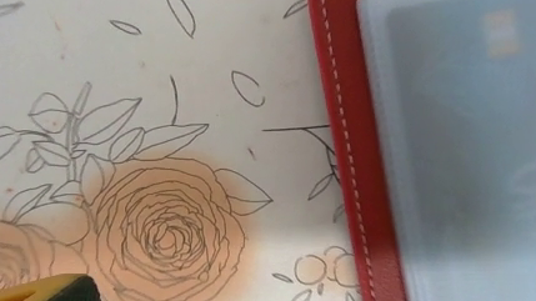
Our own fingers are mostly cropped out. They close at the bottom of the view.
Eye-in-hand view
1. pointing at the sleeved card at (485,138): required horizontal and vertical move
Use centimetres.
3.6cm right / 1.4cm up.
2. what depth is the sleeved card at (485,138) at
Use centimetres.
12.1cm.
